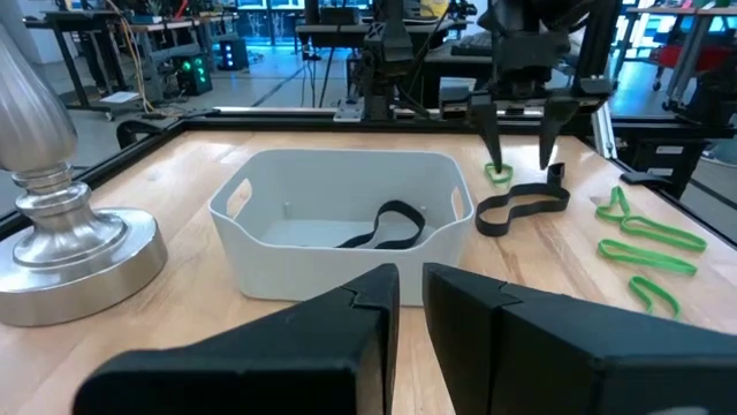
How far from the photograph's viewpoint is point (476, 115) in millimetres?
419

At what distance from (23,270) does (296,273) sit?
208mm

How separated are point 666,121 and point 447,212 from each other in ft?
1.939

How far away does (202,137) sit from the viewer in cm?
66.1

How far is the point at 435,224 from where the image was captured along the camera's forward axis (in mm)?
375

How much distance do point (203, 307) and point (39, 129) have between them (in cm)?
17.0

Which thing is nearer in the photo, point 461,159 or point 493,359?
point 493,359

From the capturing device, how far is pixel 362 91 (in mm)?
742

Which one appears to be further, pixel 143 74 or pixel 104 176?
pixel 143 74

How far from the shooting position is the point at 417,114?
728 mm

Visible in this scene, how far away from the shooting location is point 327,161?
14.72 inches

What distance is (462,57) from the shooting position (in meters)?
1.086

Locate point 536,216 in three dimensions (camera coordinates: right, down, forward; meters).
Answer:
(0.186, 0.005, 0.419)

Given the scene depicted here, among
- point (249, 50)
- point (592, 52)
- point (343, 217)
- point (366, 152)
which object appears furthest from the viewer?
point (249, 50)

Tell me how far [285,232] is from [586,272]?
0.288 metres

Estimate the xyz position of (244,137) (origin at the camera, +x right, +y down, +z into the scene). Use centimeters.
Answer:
(-22.6, -13.1, 66.2)

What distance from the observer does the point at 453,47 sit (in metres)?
1.122

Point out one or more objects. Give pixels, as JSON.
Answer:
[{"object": "dark band", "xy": [386, 226]}]
